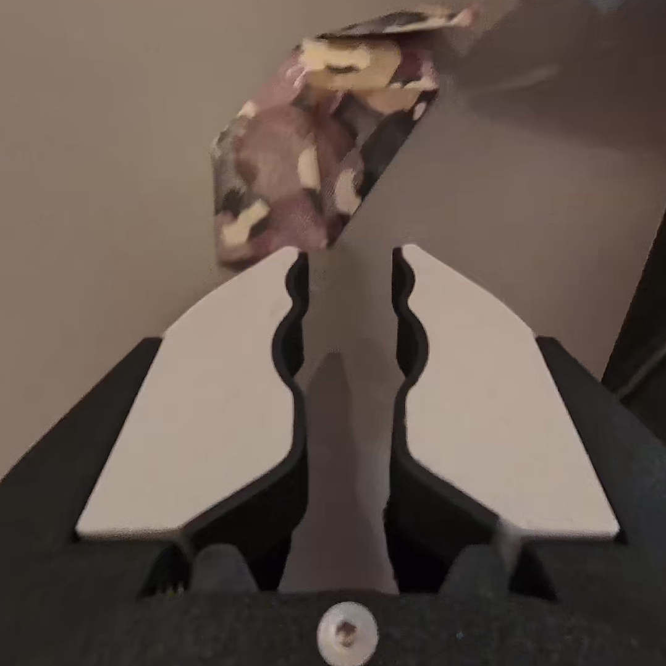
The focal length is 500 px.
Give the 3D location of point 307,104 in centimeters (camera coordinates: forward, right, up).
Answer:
(21.1, -1.0, 10.1)

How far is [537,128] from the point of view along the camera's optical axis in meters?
0.213

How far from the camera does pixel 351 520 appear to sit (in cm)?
19.0

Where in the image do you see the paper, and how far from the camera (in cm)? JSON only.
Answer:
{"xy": [327, 139], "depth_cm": 20.8}

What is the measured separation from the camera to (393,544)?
189mm

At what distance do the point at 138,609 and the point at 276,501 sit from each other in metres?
0.022

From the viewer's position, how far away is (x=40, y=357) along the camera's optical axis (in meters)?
0.193

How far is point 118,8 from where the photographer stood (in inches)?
8.33

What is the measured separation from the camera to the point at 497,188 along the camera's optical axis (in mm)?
209

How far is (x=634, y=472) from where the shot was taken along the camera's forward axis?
0.069 m

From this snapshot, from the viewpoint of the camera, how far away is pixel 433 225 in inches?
8.09

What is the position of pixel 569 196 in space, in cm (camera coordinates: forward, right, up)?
(20.9, 10.5, 6.1)
